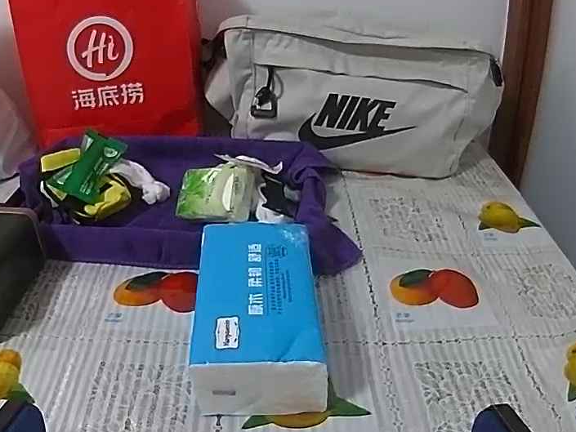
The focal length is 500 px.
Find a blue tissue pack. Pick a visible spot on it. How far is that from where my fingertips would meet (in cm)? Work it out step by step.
Where the fingertips would meet: at (263, 399), depth ≈ 12.9 cm
Blue tissue pack: at (255, 348), depth ≈ 31.5 cm
Forward = object depth - fingertip depth = 31.5 - 12.9 = 18.6 cm
Right of the fingertips ≈ -0.3 cm
Down from the fingertips ≈ 1.8 cm
Total distance = sqrt(forward^2 + right^2 + down^2) = sqrt(18.6^2 + (-0.3)^2 + 1.8^2) = 18.7 cm
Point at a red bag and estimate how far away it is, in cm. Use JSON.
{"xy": [105, 27], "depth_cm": 54.8}
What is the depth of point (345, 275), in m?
0.457
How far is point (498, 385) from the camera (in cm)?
35.0
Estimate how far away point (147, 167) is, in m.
0.617
